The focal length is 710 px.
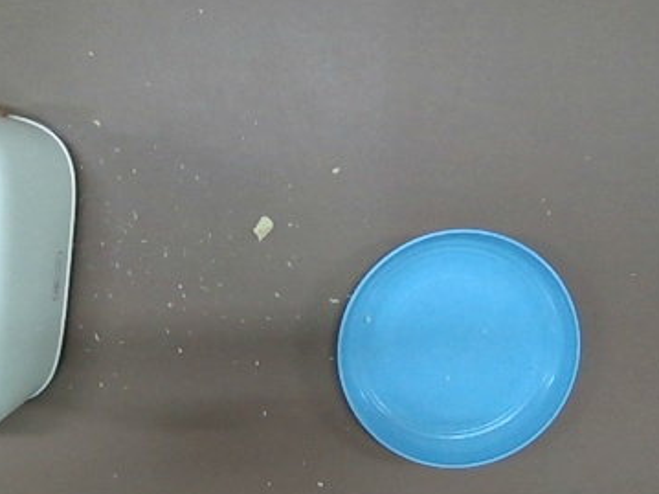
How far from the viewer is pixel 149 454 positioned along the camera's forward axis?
1.952 feet

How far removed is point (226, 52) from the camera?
22.35 inches

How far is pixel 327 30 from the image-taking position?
0.571m

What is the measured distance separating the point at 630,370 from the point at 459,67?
0.294 metres

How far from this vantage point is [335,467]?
1.990 feet

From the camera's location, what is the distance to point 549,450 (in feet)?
2.027

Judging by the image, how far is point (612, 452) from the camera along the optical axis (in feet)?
2.039

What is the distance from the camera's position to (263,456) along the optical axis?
23.68 inches

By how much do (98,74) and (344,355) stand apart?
0.300 m

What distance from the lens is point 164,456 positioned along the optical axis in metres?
0.596

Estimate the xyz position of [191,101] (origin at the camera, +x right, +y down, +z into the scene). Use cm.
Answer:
(-11.1, -11.6, 56.9)

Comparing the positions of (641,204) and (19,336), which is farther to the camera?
(641,204)

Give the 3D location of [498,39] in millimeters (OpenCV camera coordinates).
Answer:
(135, -166, 581)

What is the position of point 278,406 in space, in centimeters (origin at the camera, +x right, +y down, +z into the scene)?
(-4.4, 13.5, 59.8)

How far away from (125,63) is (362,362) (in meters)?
0.309

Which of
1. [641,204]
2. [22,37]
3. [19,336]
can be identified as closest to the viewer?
[19,336]

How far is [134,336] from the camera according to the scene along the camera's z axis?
584mm

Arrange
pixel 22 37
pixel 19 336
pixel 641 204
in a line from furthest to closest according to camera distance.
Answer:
pixel 641 204
pixel 22 37
pixel 19 336

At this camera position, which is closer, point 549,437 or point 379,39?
point 379,39

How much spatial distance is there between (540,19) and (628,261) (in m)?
0.212

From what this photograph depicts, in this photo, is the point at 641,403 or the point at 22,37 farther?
the point at 641,403

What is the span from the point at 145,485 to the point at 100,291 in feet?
0.566
